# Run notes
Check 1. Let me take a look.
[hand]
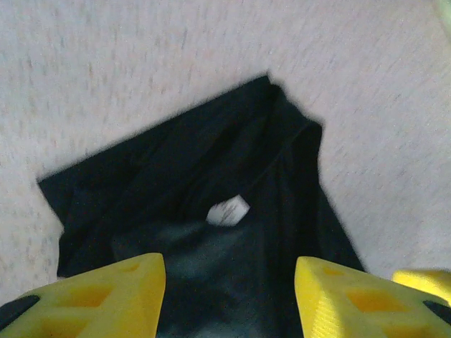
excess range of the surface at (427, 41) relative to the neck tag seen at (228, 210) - 13.7 cm
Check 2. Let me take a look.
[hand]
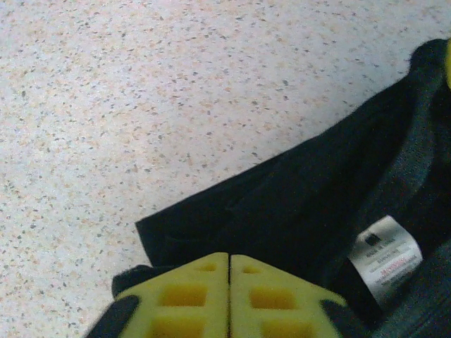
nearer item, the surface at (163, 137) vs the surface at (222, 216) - the surface at (222, 216)
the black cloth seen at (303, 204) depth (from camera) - 15.0 cm
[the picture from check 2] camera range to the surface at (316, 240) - 14.4 cm
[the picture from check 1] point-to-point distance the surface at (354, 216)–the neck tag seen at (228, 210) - 15.4 cm
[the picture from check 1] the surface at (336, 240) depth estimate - 29.4 cm
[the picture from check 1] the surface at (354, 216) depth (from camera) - 30.7 cm
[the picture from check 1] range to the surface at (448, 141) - 38.3 cm
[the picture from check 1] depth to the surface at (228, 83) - 25.9 cm
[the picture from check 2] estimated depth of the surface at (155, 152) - 19.8 cm
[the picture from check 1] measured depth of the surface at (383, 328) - 5.7 cm
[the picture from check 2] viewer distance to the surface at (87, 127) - 20.9 cm
